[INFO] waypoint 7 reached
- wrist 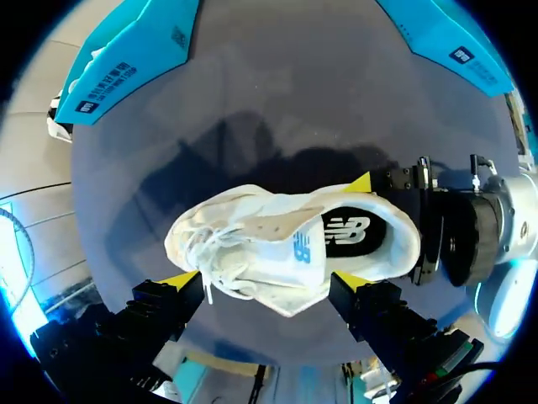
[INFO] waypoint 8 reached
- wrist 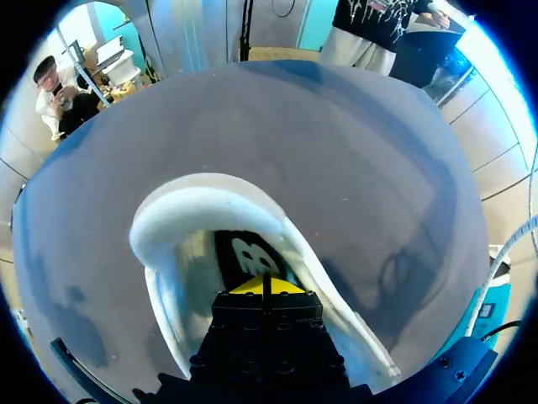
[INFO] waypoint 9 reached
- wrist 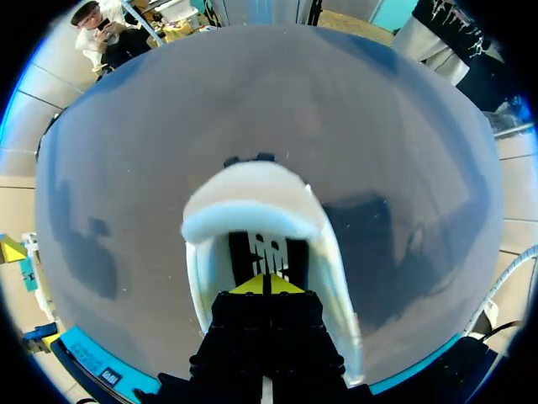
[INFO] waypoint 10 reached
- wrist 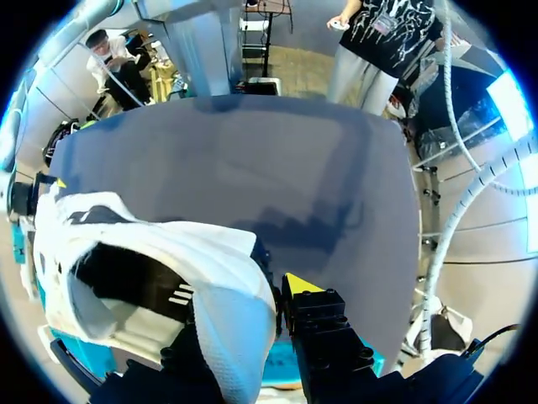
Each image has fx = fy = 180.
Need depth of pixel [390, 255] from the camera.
approx. 38.1 centimeters
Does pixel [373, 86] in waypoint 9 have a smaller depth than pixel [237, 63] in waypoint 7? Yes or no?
yes
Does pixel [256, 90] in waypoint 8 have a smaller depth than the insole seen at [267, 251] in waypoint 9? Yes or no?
no
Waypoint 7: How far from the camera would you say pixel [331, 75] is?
approx. 18.5 centimeters
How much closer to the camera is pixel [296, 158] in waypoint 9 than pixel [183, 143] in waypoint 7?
6.7 centimeters
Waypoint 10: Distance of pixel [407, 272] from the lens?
approx. 37.4 centimeters
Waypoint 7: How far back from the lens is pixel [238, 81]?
approx. 20.6 centimeters
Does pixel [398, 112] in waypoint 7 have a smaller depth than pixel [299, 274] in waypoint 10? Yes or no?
yes
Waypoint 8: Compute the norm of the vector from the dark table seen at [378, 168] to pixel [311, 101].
approx. 13.2 centimeters
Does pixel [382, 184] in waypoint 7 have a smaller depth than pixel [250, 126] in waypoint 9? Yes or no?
yes
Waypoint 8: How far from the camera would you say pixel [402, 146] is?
approx. 22.1 centimeters
